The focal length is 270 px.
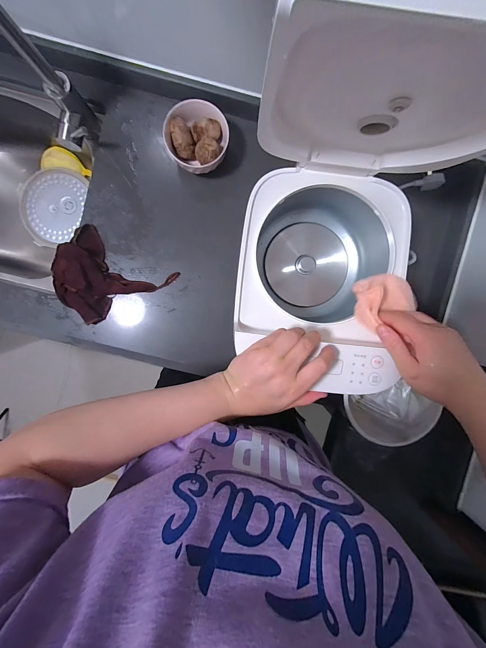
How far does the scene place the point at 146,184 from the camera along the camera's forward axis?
20.62 inches

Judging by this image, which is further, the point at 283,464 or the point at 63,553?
the point at 283,464

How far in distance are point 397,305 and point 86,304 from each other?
54.1cm

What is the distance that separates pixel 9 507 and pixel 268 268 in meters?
0.439

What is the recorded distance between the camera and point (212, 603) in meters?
0.163

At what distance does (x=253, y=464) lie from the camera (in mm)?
260

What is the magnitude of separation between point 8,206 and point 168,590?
97.0 centimetres

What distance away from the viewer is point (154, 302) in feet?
1.768

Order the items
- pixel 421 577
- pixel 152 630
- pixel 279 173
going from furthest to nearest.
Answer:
pixel 279 173 → pixel 421 577 → pixel 152 630

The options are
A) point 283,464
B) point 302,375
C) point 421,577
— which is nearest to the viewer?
point 421,577

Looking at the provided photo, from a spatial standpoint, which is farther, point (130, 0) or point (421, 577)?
point (130, 0)

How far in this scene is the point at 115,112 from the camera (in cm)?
51.8

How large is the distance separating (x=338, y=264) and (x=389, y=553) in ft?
1.344

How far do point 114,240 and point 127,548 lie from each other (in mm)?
498

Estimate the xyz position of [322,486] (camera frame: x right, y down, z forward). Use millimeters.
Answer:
(70, 143, 245)

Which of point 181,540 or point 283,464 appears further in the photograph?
point 283,464

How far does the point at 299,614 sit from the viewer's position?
0.169 metres

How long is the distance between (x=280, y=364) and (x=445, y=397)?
180 millimetres

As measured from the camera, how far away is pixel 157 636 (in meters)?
0.142

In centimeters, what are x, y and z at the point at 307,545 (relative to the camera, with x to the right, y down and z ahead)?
(4.6, 15.8, 20.0)

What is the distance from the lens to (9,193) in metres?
0.712

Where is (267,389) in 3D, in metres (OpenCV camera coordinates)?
(0.028, 0.074, 0.313)

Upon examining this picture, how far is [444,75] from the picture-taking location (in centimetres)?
20.7
